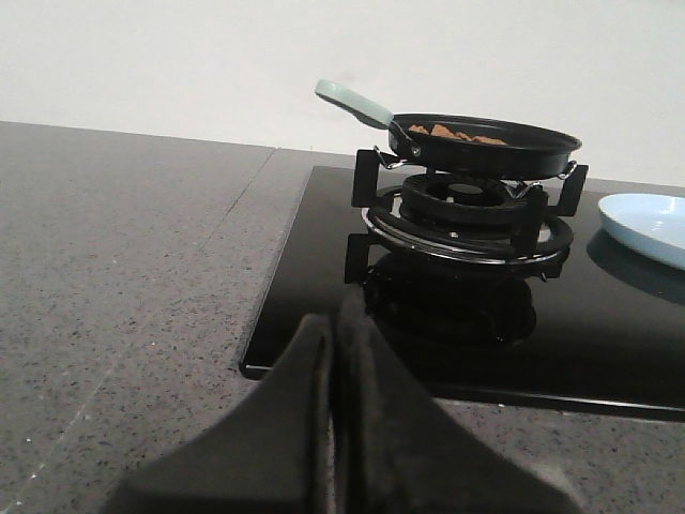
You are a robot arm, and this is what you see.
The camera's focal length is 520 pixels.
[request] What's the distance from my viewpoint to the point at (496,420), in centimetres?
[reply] around 24.2 centimetres
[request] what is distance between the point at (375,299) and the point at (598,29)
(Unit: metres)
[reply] around 0.539 metres
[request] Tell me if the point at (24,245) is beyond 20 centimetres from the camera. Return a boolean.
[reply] true
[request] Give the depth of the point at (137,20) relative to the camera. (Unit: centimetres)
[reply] around 67.8 centimetres
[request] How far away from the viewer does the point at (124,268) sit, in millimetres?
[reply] around 353 millimetres
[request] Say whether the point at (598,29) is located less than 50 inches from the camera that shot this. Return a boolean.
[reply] true
